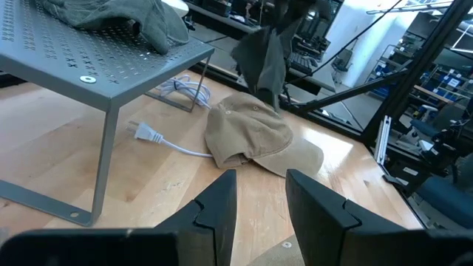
1. Figure out the distance from the fingertips to the tan hat at <248, 133>.
about 27.3 centimeters
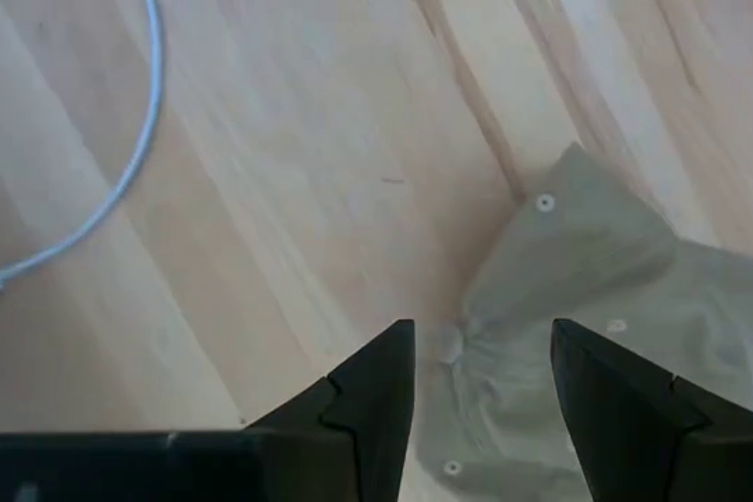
2. Figure out the distance from the fingertips to the tan hat.
about 10.3 centimeters
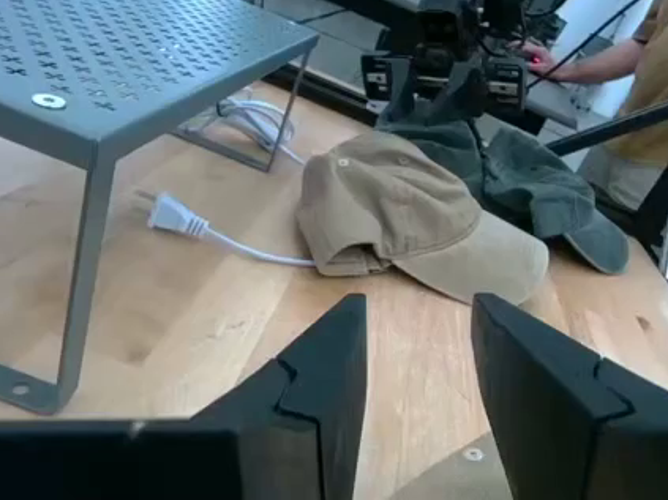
3. Figure out the distance from the fingertips to the tan hat.
about 27.3 centimeters
